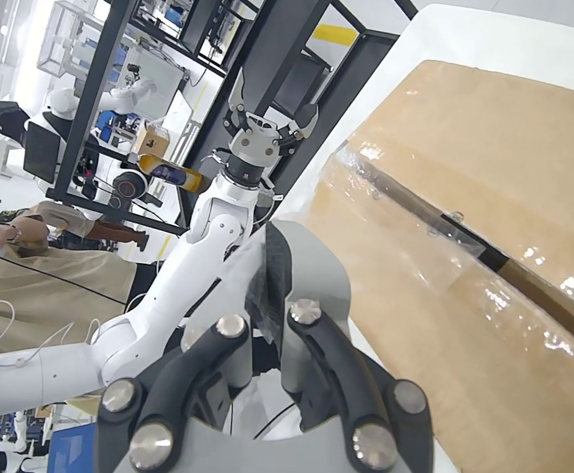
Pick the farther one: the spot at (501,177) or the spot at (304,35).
The spot at (304,35)
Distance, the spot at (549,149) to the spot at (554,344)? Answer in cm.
12.1 cm
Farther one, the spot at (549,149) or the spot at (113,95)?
The spot at (113,95)
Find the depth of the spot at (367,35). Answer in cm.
95.3 cm
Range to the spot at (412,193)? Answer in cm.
24.2 cm
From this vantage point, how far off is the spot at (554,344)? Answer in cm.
16.2 cm
